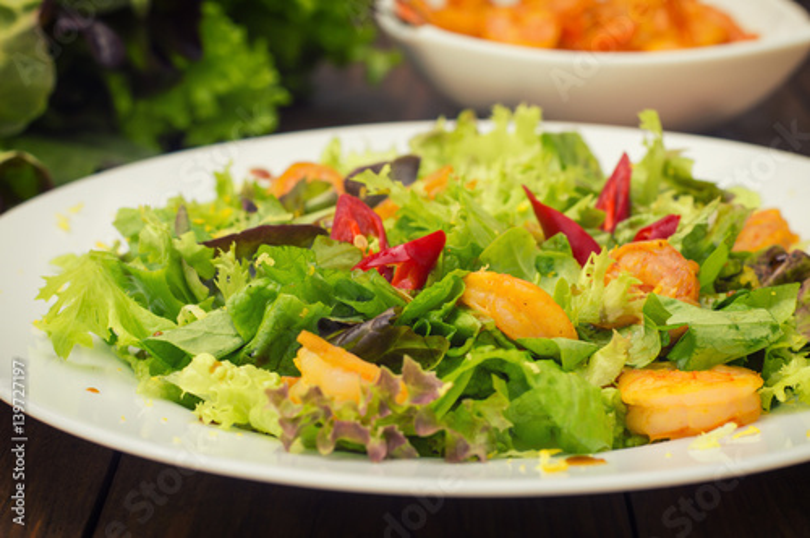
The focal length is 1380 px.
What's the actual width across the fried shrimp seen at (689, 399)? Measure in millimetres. approx. 20 mm
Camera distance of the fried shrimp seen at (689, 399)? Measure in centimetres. approx. 43.8 cm
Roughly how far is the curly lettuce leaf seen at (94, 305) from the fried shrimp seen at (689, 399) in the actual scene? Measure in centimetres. approx. 20.6 cm
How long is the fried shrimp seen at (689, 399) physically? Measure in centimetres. approx. 4.3 cm
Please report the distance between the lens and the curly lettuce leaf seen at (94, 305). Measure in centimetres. approx. 48.3 cm
